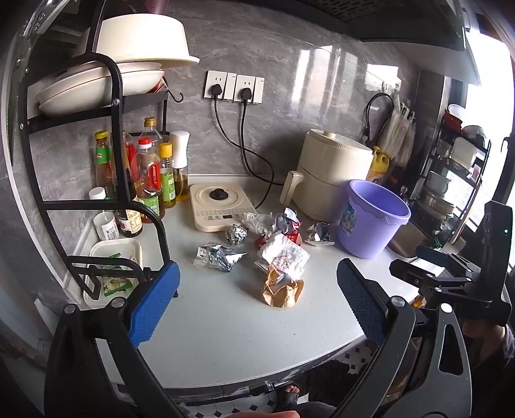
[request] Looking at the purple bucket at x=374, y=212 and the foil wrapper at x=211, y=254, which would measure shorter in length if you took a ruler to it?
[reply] foil wrapper
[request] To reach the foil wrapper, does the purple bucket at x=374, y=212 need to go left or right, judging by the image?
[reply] left
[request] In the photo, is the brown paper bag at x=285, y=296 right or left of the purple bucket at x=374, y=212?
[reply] left
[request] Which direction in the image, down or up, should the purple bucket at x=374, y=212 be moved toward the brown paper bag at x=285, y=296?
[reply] down
